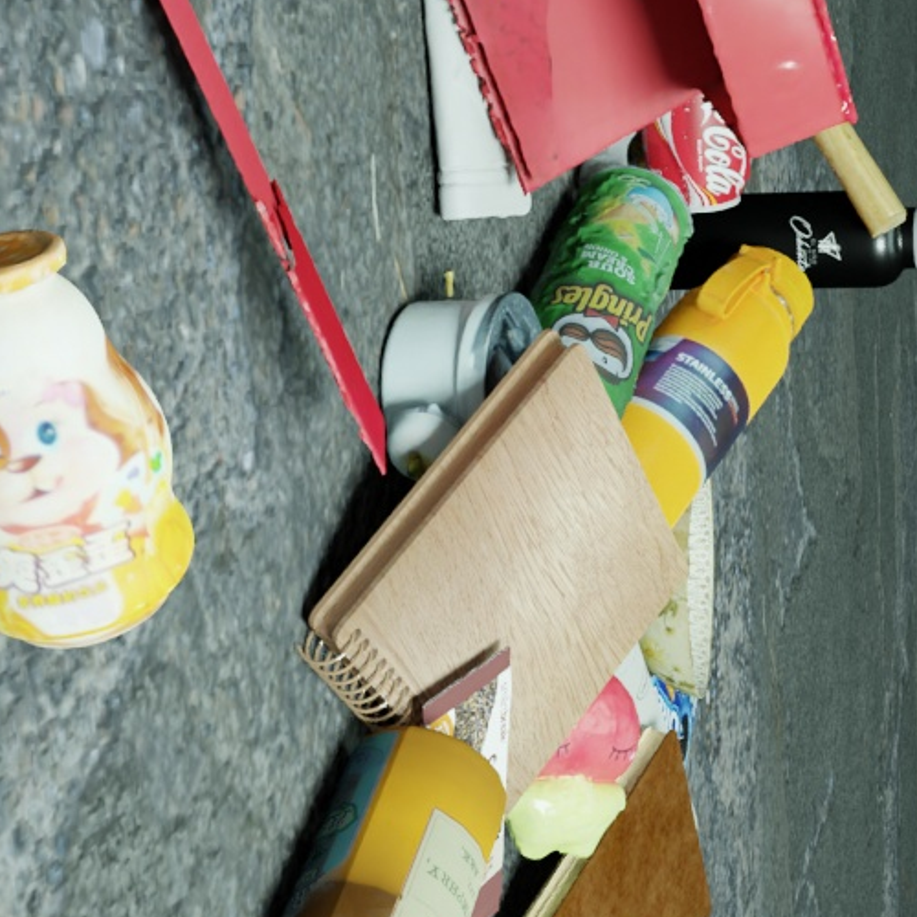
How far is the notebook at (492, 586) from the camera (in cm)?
75.2
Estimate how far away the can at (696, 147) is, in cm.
100.8
